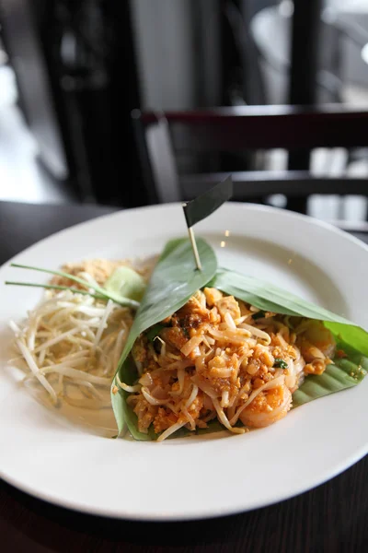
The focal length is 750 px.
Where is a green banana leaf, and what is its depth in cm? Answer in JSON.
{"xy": [159, 307], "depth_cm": 54.0}
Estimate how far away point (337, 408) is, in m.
0.463
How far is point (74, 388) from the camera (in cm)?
53.6
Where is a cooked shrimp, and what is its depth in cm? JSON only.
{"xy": [268, 407], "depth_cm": 47.1}
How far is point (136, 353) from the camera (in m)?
0.537
